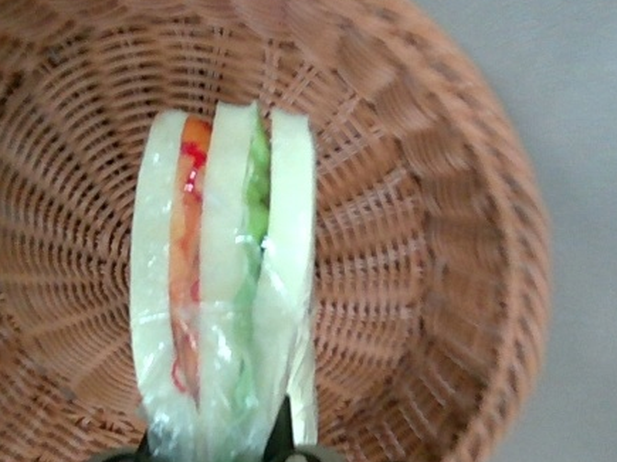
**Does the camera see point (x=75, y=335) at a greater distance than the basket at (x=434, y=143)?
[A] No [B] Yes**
B

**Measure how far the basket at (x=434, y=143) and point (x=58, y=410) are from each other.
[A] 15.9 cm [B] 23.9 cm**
B

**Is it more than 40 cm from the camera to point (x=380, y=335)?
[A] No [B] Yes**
A

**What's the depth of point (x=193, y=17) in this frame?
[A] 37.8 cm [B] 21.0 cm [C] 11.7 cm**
B

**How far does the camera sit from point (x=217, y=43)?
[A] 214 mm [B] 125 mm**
A

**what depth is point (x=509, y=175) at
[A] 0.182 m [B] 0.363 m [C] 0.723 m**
A

